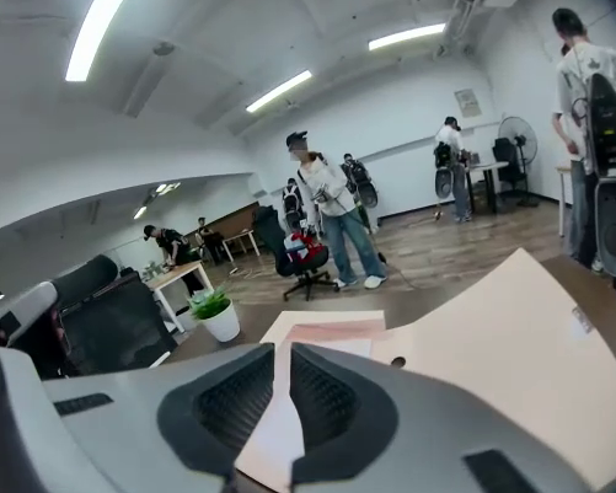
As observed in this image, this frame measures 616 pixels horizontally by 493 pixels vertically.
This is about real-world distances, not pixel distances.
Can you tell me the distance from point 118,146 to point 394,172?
16.595 ft

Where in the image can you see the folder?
(498, 331)

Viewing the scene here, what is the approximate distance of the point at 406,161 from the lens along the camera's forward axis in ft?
11.940

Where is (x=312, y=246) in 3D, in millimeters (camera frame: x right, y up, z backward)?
(57, 0, -2093)

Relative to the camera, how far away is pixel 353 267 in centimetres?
257.4

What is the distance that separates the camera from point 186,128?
2863mm

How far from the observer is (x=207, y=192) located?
18.063 ft

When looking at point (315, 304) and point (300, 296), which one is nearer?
point (315, 304)

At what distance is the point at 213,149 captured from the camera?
3.466m

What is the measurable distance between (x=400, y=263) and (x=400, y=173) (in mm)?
2486

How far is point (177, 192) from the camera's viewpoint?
19.415 feet

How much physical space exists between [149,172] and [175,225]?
18.406ft

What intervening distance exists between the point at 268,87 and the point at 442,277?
3852mm

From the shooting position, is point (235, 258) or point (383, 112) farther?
point (235, 258)

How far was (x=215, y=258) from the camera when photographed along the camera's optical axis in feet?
18.996

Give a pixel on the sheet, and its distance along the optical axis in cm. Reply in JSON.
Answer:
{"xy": [335, 336], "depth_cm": 38.3}

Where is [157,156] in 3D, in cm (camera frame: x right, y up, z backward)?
(-241.4, 153.7, -230.7)

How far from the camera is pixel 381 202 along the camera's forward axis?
4162mm

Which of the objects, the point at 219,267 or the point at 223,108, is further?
the point at 219,267
